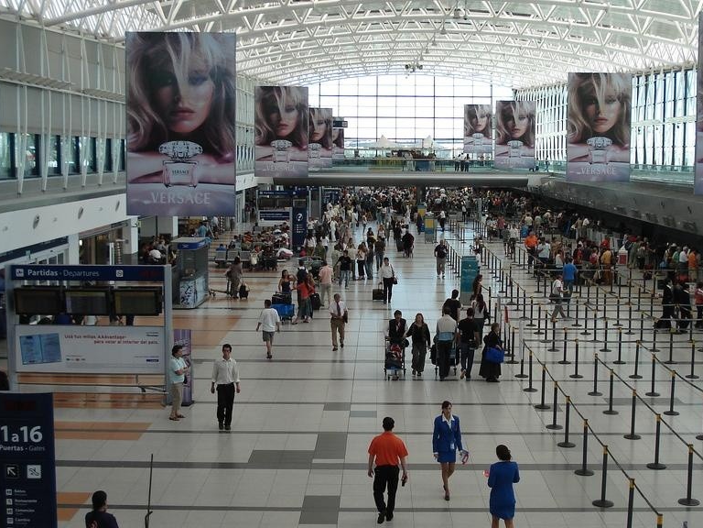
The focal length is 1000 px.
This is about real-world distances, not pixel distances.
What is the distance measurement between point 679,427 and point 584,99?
46.3 ft

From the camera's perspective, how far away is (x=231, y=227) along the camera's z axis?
54.3m

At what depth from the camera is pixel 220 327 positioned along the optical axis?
22840 mm

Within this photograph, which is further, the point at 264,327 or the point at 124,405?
the point at 264,327

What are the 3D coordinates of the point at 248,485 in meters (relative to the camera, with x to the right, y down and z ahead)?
(-1.19, 2.55, 11.60)

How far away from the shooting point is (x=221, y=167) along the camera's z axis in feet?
53.5

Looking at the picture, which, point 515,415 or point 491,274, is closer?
point 515,415

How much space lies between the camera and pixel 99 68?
2876cm

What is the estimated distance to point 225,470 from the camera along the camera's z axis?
479 inches

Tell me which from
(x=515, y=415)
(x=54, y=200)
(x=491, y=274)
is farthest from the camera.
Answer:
(x=491, y=274)

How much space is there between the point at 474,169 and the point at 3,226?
45.7 metres

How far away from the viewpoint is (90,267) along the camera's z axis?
1529 centimetres

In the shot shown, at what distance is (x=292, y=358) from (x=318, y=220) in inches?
1429

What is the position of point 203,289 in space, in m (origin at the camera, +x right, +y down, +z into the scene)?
(-3.96, 0.67, 26.99)

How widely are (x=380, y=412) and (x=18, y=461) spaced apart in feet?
26.0

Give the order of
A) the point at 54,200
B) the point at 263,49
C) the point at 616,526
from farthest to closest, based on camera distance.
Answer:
the point at 263,49
the point at 54,200
the point at 616,526

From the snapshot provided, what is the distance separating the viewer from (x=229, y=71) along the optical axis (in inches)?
649

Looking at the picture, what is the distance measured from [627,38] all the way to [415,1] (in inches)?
458

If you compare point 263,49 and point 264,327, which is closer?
point 264,327

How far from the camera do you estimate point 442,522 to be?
10402mm

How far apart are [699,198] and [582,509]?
68.3 ft

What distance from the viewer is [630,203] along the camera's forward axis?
3724 centimetres

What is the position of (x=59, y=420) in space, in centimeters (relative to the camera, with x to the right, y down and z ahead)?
(-421, 226, 1463)
